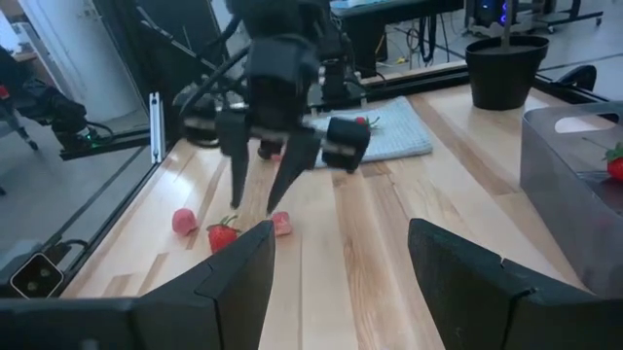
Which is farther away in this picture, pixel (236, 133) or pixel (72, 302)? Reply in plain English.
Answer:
Pixel (236, 133) is further.
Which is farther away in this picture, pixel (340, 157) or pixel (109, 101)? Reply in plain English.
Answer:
Pixel (109, 101) is further.
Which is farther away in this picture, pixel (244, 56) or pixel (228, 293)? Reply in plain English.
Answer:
Pixel (244, 56) is further.
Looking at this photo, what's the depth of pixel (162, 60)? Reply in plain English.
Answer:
24.9in or so.
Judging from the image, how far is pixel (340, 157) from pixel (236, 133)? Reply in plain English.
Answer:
About 4.3in.
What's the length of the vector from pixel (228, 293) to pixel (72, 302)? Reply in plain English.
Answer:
1.2in or so.
